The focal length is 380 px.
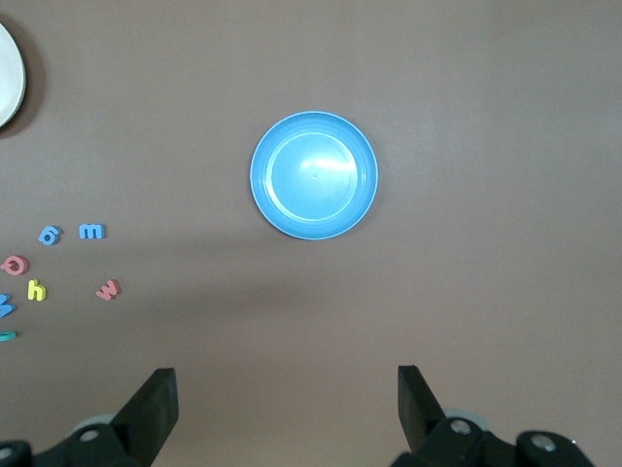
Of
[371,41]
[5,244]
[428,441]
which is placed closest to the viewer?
[428,441]

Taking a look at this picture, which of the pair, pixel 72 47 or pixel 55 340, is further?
pixel 55 340

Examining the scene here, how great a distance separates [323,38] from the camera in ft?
1.902

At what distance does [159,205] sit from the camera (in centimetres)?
61.2

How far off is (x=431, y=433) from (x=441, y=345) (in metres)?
0.578

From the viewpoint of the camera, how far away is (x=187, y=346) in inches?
25.27

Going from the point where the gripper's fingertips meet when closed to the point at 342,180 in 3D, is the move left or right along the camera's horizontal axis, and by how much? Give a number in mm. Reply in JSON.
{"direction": "right", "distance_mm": 58}

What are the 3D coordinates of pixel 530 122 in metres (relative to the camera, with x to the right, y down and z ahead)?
(0.345, -0.179, 0.592)

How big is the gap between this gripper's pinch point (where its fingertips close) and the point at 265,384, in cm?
52.9

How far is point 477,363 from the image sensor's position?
0.642 m

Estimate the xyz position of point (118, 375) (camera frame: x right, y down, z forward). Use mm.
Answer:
(-339, 244, 649)

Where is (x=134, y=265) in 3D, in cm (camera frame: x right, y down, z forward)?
(-29.8, 5.0, 62.4)

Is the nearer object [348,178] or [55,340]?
[348,178]

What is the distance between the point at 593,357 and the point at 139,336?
2.556 ft

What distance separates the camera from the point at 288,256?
0.621 meters

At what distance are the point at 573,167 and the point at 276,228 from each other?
1.606 ft

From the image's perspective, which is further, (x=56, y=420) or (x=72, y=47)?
(x=56, y=420)

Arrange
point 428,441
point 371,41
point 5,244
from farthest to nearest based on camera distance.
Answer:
1. point 5,244
2. point 371,41
3. point 428,441

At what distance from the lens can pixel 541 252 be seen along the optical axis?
0.617 metres

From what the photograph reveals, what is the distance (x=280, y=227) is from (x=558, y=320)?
0.494m

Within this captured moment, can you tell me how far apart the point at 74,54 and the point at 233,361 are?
1.825ft

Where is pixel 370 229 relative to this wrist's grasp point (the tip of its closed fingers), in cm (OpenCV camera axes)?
(10.5, -6.9, 45.1)

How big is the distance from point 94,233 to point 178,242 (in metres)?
0.138

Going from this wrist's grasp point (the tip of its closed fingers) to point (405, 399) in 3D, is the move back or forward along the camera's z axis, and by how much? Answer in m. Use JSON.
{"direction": "back", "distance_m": 0.025}

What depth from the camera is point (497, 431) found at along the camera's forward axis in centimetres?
65.7

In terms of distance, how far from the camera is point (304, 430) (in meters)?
0.660

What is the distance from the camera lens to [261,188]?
594mm
